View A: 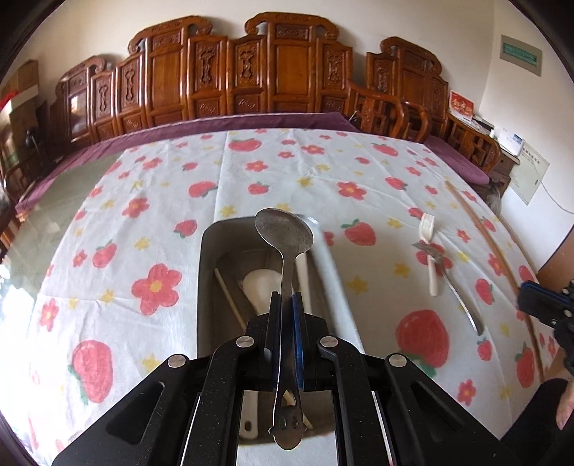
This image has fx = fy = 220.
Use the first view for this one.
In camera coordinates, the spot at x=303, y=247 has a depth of 14.9 centimeters.
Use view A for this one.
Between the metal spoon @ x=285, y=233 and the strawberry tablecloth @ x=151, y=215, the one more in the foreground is the metal spoon.
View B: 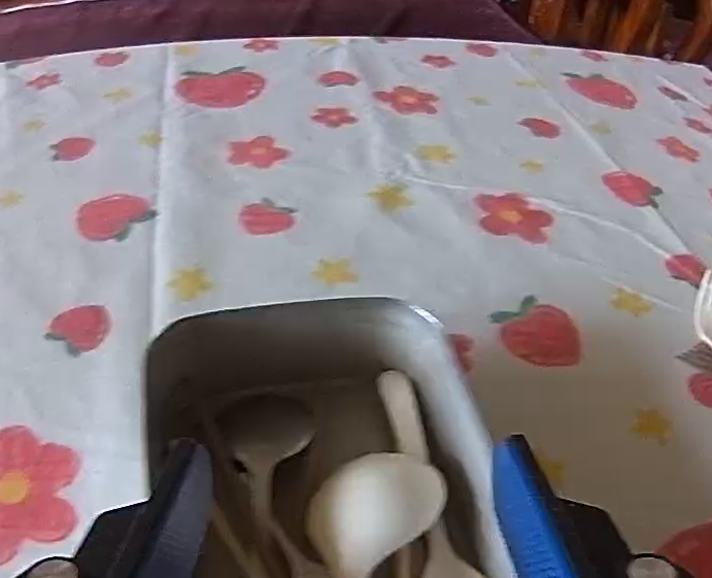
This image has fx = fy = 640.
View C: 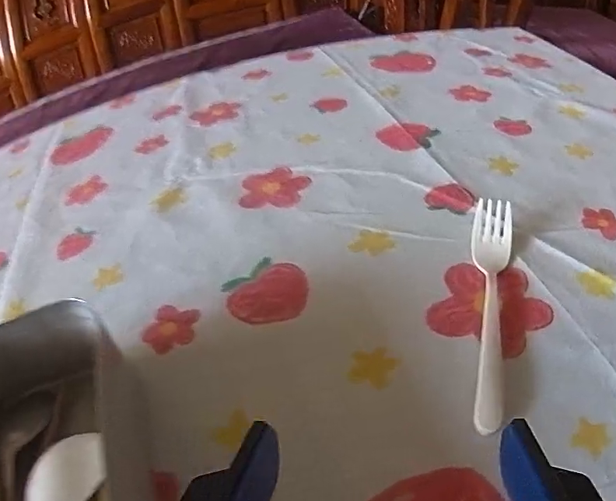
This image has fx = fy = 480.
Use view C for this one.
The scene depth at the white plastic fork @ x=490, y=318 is 23.6 centimeters.
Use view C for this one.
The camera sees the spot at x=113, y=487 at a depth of 14.6 centimeters.
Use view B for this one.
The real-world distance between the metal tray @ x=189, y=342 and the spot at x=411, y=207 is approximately 20.4 centimeters.
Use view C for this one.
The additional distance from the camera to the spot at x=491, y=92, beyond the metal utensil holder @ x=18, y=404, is 21.7 centimeters.
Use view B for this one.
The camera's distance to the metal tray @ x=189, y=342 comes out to 25.8 centimeters.
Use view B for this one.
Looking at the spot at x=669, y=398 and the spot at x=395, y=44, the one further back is the spot at x=395, y=44.
